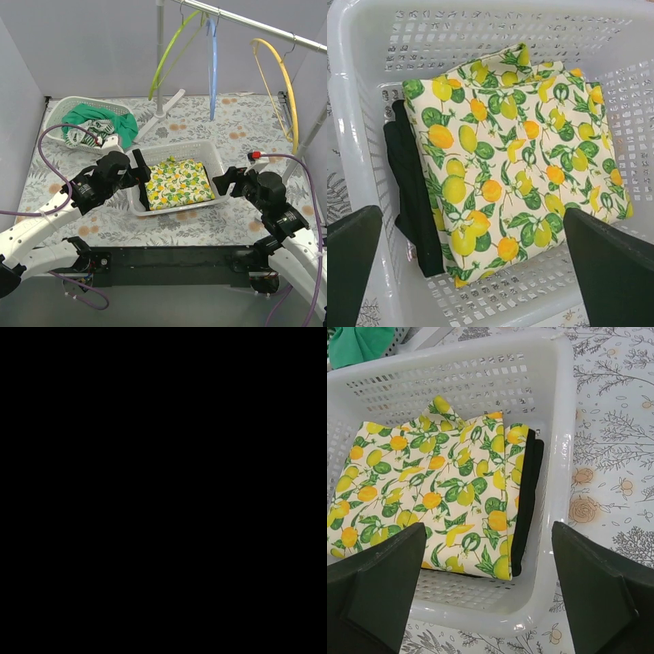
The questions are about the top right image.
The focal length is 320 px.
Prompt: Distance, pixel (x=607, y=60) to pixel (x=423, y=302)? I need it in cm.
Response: 33.6 cm.

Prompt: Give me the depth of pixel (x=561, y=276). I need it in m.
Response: 0.304 m.

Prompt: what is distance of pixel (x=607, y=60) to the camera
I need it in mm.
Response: 387 mm.

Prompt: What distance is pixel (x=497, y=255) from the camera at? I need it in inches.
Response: 10.7 in.

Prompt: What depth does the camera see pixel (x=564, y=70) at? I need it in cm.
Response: 38.7 cm.

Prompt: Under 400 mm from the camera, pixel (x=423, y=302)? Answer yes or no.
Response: Yes.

